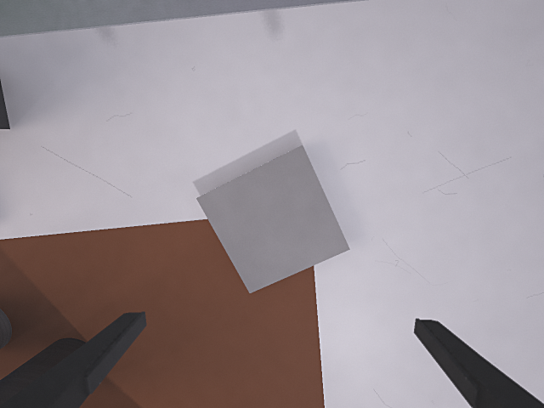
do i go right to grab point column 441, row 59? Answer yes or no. Yes
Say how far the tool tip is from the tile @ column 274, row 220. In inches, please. ~3.9 in
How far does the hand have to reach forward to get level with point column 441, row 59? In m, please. ~0.108 m
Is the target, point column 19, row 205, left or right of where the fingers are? Left
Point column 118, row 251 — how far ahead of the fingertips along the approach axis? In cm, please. ~10.7 cm
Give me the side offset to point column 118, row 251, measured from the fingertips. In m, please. 0.129 m to the left
